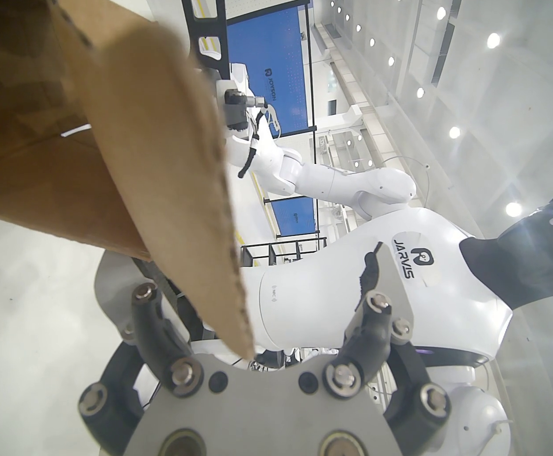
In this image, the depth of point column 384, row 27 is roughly 4.56 metres.
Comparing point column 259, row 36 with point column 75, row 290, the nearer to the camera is point column 75, row 290.
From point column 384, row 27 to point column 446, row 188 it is 3.80 metres.
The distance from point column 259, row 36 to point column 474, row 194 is 4.22 metres.
